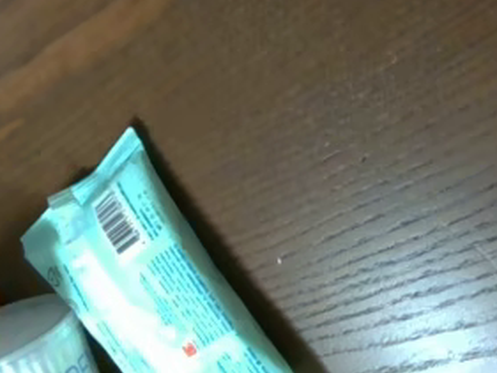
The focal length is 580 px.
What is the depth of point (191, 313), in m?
0.22
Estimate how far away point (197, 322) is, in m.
0.22
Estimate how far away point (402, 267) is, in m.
0.20
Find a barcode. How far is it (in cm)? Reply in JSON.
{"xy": [122, 234], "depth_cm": 23.1}
